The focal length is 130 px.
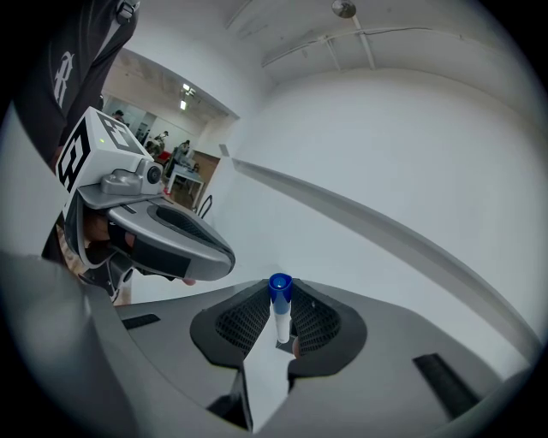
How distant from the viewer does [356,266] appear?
26.89 inches

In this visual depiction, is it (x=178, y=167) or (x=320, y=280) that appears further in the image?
(x=178, y=167)

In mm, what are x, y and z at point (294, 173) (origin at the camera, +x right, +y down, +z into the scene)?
(136, -334, 938)

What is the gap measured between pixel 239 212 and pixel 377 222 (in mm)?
1400

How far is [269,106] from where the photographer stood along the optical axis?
59.71 inches

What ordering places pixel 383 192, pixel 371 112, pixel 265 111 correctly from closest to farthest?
1. pixel 383 192
2. pixel 371 112
3. pixel 265 111

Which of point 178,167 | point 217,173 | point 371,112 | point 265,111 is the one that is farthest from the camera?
point 178,167

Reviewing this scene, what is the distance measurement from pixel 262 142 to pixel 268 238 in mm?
1059

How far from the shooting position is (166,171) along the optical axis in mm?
3897

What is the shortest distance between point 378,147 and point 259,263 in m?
1.297

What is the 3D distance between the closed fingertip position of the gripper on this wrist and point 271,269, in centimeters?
89.4

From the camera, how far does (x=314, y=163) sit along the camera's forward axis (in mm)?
847

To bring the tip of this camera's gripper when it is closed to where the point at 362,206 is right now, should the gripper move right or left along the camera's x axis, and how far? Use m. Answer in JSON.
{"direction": "right", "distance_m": 0.485}

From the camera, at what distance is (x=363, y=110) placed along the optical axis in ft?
2.202

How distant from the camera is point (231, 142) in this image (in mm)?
1689

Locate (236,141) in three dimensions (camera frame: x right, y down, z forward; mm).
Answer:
(-602, -1138, 1722)

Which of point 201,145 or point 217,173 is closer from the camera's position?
point 217,173

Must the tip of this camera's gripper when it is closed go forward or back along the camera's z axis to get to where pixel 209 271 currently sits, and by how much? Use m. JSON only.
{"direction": "back", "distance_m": 0.023}

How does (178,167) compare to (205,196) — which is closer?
(205,196)

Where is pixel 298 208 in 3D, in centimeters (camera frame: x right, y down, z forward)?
(17.5, -7.4, 103.6)

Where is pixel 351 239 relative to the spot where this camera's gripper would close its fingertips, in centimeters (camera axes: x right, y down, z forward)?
(47.5, 8.3, 63.3)

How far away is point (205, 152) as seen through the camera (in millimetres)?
3401

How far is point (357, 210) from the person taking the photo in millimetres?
745

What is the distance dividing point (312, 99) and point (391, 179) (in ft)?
3.724

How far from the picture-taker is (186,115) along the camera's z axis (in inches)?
166.68

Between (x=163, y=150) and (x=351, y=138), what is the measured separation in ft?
23.436

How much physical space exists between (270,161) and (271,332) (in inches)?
49.60
